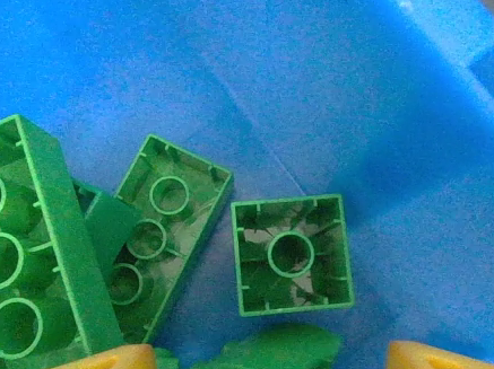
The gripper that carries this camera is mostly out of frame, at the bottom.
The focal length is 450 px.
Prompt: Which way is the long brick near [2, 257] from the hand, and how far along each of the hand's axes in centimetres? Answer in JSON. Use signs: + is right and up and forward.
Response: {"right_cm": -6.3, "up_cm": 1.5, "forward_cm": 1.9}

